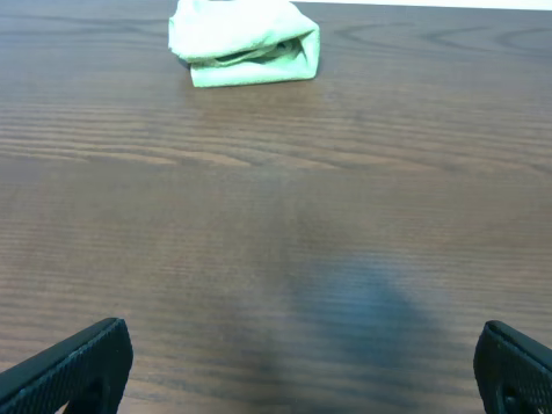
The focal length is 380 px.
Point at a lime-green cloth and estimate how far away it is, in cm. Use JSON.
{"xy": [246, 41], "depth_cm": 35.9}
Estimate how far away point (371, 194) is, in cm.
29.5
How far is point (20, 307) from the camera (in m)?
0.227
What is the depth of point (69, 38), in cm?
45.4
